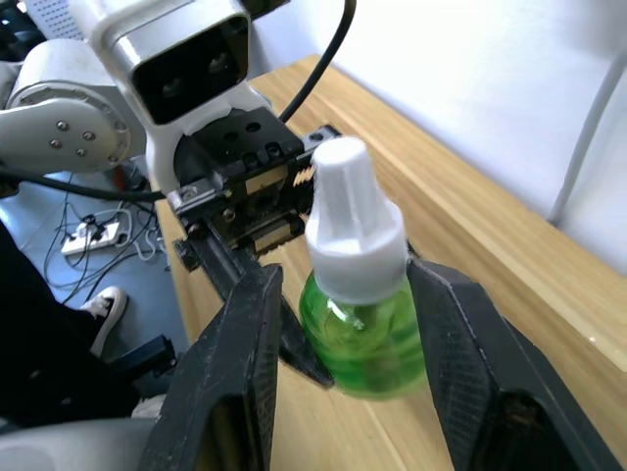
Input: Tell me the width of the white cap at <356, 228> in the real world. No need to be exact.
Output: roughly 1 inch
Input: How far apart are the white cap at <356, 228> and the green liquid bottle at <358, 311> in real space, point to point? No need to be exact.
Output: roughly 1 inch
